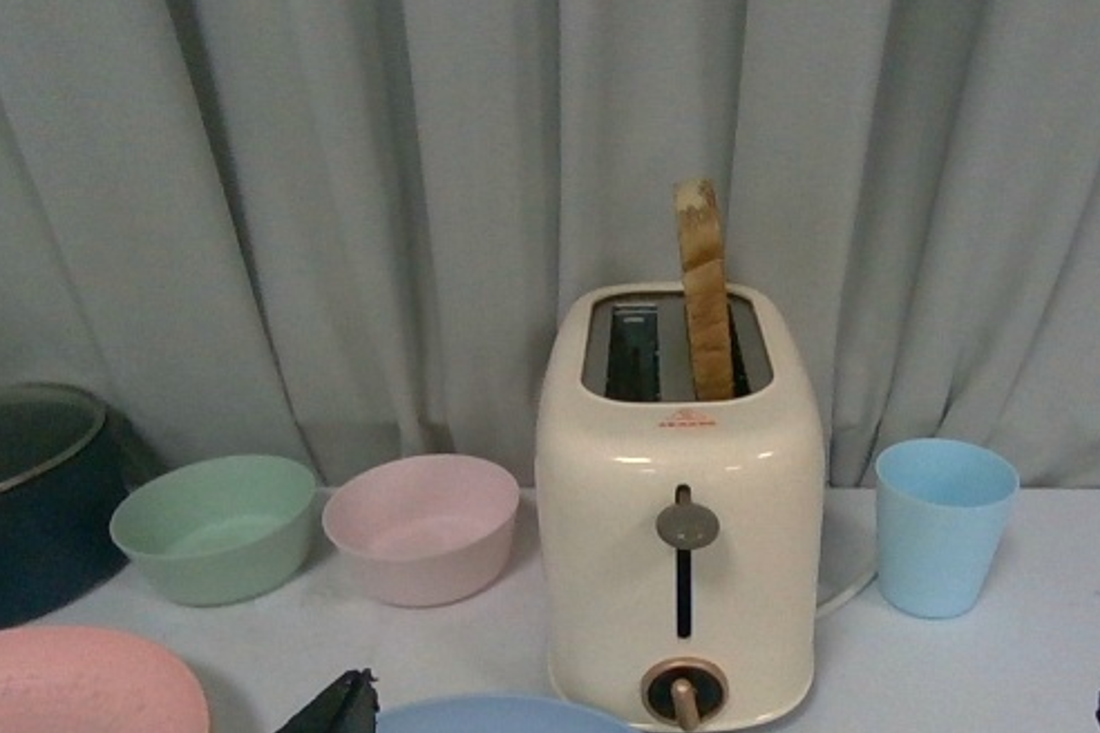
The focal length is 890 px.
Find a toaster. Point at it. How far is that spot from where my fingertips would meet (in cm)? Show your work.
Where the fingertips would meet: pixel (701, 675), depth ≈ 10.0 cm
Toaster: pixel (609, 555), depth ≈ 37.6 cm
Forward = object depth - fingertip depth = 37.6 - 10.0 = 27.6 cm
Right of the fingertips ≈ -1.7 cm
Down from the fingertips ≈ 1.1 cm
Straight-line distance = √(forward² + right² + down²) = √(27.6² + (-1.7)² + 1.1²) = 27.7 cm
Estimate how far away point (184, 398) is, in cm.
58.9
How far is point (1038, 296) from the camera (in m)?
0.526
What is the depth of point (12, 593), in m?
0.509
